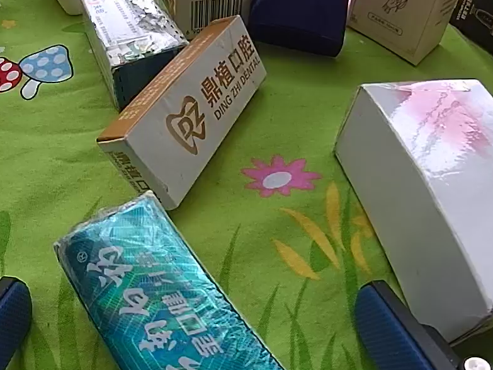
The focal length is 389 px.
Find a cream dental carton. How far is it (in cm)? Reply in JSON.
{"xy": [192, 111], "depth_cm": 12.9}
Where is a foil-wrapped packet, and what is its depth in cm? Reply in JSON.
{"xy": [184, 337], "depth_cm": 7.9}
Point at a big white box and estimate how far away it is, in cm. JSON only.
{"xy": [458, 199], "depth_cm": 9.2}
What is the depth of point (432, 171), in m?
0.10
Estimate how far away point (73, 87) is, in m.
0.17
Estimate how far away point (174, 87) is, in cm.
12.4
